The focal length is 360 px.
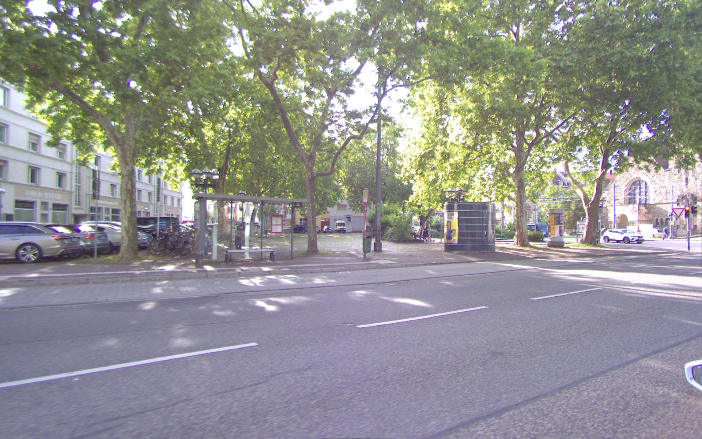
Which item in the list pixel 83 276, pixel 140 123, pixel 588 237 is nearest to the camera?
pixel 83 276

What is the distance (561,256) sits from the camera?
18035mm

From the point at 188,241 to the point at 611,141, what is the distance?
1172 inches

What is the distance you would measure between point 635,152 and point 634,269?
84.3 ft

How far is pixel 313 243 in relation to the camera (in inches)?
715

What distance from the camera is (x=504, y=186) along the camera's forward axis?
101ft

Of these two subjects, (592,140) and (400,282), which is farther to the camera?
(592,140)

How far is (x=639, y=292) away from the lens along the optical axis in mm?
7949

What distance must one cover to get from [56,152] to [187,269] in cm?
3806

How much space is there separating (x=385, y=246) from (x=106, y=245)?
14.6m

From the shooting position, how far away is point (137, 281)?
9.44 m

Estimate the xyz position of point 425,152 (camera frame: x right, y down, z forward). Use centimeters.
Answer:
(486, -458, 2450)

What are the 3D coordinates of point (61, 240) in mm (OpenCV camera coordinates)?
(-10623, 638, 13099)

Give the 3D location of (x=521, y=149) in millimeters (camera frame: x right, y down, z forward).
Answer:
(11831, -4940, 25310)

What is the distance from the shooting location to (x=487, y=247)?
2063 cm

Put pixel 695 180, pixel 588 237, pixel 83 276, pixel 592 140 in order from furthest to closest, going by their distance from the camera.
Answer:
pixel 695 180
pixel 588 237
pixel 592 140
pixel 83 276

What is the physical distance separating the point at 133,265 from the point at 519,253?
1802 cm

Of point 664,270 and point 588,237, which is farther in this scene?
point 588,237

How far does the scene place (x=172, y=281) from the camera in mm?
9766

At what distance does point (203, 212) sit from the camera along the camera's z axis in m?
12.9

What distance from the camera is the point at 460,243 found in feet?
65.9

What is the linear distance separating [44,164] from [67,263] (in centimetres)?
3251

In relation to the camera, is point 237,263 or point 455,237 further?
point 455,237
